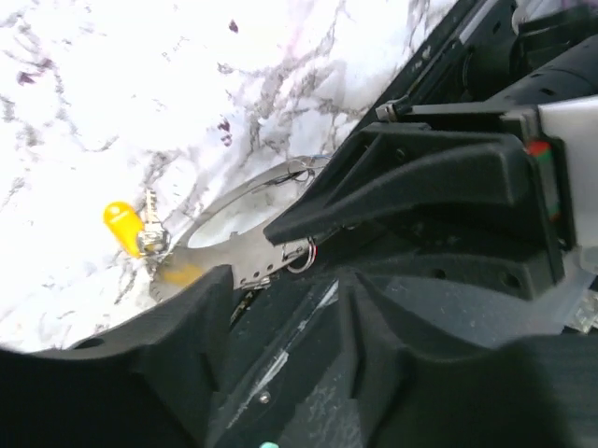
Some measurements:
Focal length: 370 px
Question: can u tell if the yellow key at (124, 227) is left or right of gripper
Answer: Left.

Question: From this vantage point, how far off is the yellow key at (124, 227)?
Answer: 27.7 cm.

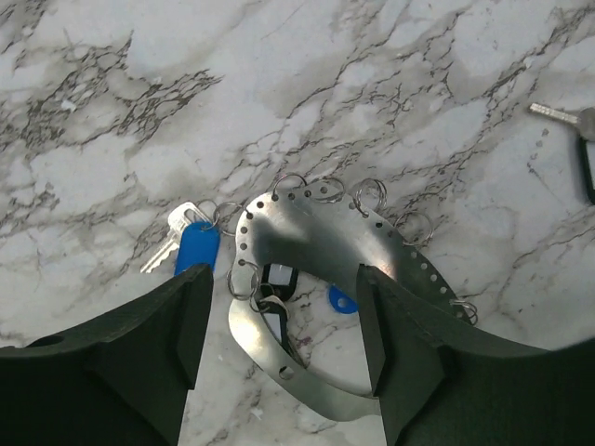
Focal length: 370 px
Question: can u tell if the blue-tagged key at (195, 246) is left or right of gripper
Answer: Left.

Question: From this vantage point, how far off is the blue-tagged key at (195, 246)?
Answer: 21.9 cm.

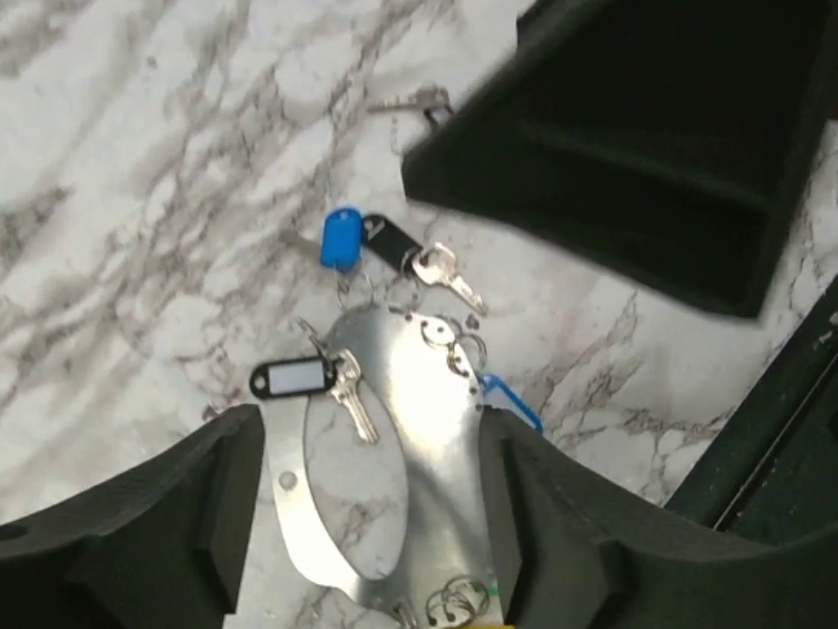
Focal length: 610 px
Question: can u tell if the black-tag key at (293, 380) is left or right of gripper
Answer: Left.

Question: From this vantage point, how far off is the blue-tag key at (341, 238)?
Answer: 34.5 cm.

